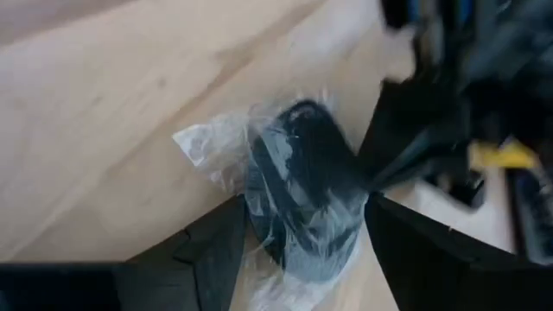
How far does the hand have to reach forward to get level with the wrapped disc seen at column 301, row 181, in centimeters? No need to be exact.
2
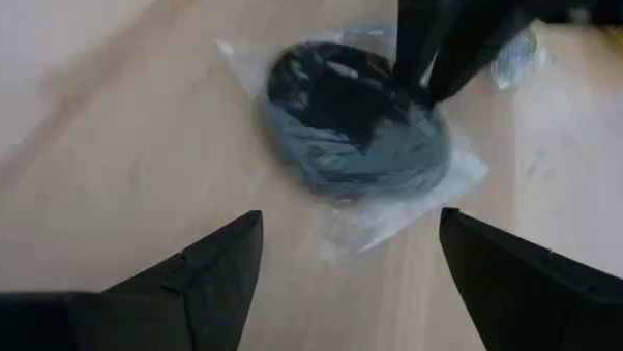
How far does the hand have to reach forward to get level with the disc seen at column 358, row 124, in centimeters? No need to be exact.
3
